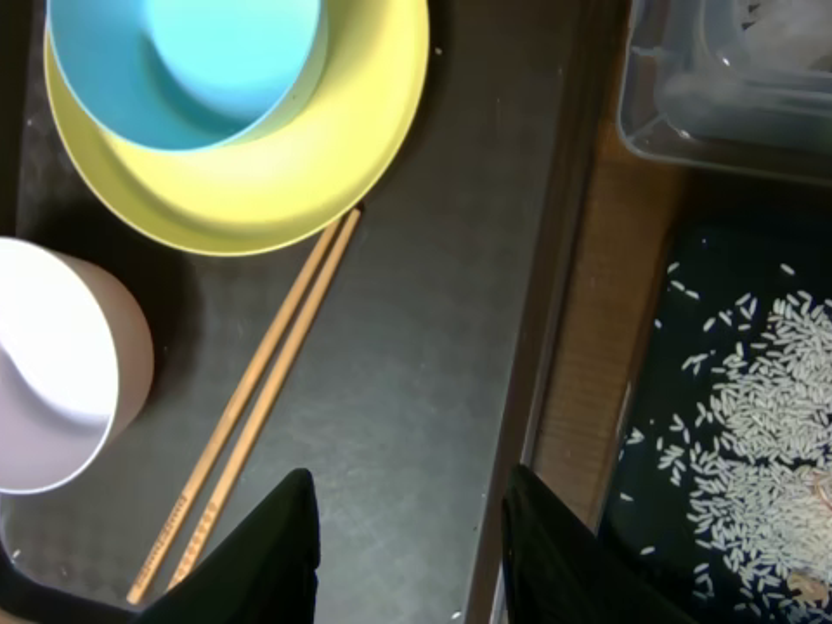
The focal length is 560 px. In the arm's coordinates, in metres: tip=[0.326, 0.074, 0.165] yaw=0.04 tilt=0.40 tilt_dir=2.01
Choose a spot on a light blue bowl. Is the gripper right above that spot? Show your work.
Light blue bowl: pixel (189, 71)
Going straight down, the gripper lands at: (460, 362)
Error right in the image: about -0.134 m
Error up in the image: about 0.139 m
Image right, in the arm's axes = (cos(yaw), sin(yaw)) = (cos(0.04), sin(0.04)) = (0.999, 0.040)
Image up, in the arm's axes = (-sin(yaw), cos(yaw)) = (-0.040, 0.999)
Move = error right * image right + error up * image up = -0.134 * (0.999, 0.040) + 0.139 * (-0.040, 0.999) = (-0.139, 0.134) m
Target = tip + move = (0.326, 0.074) + (-0.139, 0.134) = (0.187, 0.208) m
Length of the move = sqrt((-0.139)^2 + 0.134^2) = 0.193 m
Lined up (within 0.02 m)? 0.193 >= 0.02, so no
